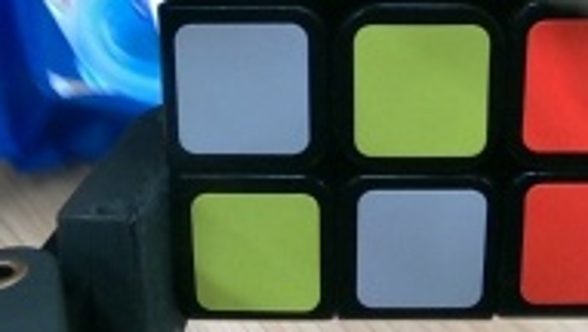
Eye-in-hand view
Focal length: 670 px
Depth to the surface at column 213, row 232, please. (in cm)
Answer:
8.1 cm
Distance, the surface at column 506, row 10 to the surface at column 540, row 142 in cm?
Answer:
1.6 cm
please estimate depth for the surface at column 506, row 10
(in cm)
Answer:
7.1 cm
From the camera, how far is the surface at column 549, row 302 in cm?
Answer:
8.0 cm
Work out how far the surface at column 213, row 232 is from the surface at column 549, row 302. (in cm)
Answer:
4.1 cm
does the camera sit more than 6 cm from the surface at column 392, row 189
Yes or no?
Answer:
Yes
